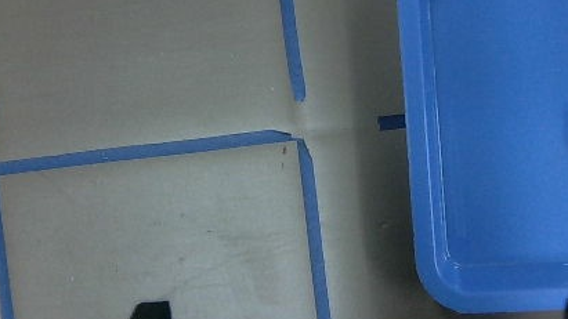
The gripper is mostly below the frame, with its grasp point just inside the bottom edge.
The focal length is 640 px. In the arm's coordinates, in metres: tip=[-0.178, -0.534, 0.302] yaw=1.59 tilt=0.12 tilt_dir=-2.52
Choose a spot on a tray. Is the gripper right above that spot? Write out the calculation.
Tray: at (498, 225)
Going straight down, the gripper lands at: (367, 150)
Offset right in the picture ≈ 0.095 m
Offset up in the picture ≈ -0.054 m
Picture right, in the arm's axes = (cos(yaw), sin(yaw)) = (cos(1.59), sin(1.59)) = (-0.019, 1.000)
Picture up, in the arm's axes = (-sin(yaw), cos(yaw)) = (-1.000, -0.019)
Move = offset right · picture right + offset up · picture up = 0.095 · (-0.019, 1.000) + (-0.054) · (-1.000, -0.019) = (0.052, 0.096) m
Goal = tip + move = (-0.178, -0.534) + (0.052, 0.096) = (-0.126, -0.438) m
Length of the move = √(0.052² + 0.096²) = 0.109 m
Lined up (within 0.02 m)? 0.109 ≥ 0.02, so no
